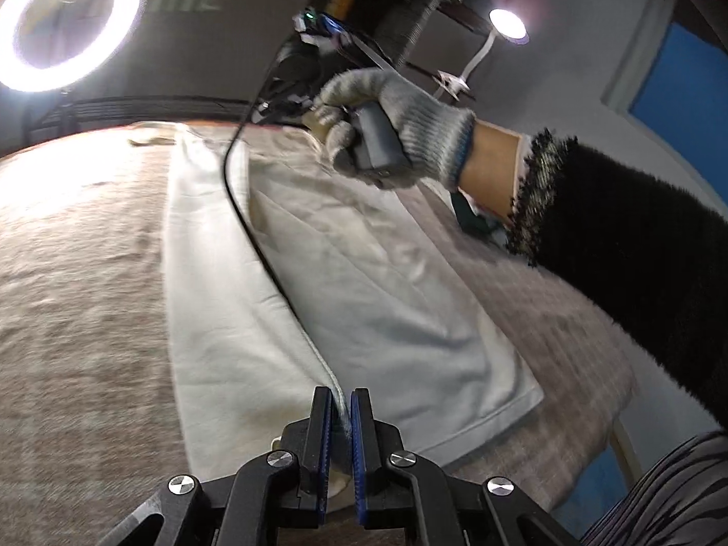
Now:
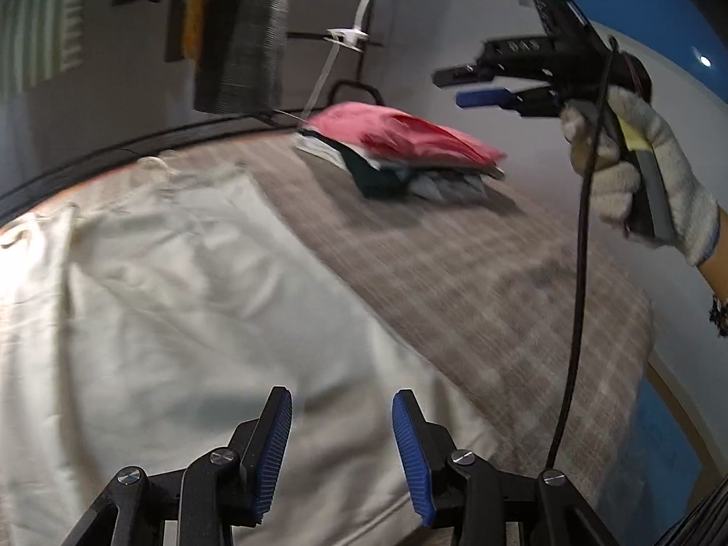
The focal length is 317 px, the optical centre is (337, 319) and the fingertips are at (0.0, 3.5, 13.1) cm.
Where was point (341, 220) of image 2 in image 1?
[451, 242]
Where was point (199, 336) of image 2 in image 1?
[381, 282]
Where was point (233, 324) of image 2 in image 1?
[406, 283]
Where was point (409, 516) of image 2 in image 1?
[503, 419]
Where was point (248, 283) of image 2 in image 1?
[407, 261]
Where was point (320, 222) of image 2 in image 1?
[439, 238]
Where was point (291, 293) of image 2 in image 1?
[434, 277]
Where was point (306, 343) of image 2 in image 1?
[448, 309]
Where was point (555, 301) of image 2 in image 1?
[570, 342]
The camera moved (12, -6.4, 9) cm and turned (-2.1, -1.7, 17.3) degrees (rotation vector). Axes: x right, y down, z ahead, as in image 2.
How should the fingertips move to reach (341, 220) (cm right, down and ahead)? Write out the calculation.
In image 1: (451, 242)
Lens distortion: too large to triangulate
Estimated depth ≈ 30.0 cm
Right of the camera ≈ 0.3 cm
Down from the camera ≈ -9.6 cm
From the fingertips = (right, down, depth) − fingertips = (0.3, -9.6, 30.0) − (0.0, 3.5, 13.1) = (0.3, -13.1, 16.9) cm
Would the fingertips close on that exact spot? no
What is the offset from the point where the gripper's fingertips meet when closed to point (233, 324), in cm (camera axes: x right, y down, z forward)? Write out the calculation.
In image 1: (406, 283)
Lens distortion: small
Without the rotation = (406, 283) rotated by (2.1, 1.7, -17.3) degrees = (400, 250)
Disparity in x = 400 − 233 = 167 px
Pixels from centre = 400 − 337 = 63 px
Depth = (focal length × move right − pixels from centre × move ahead) ÷ disparity = (317 × 12 − 63 × 9) ÷ 167 = (3804 − 567) ÷ 167 = 3237 ÷ 167 = 19.4 cm
Right of the camera ≈ -6.6 cm
Down from the camera ≈ 0.4 cm
From the fingertips = (right, down, depth) − fingertips = (-6.6, 0.4, 19.4) − (0.0, 3.5, 13.1) = (-6.6, -3.1, 6.3) cm
Would the fingertips close on that exact spot? no
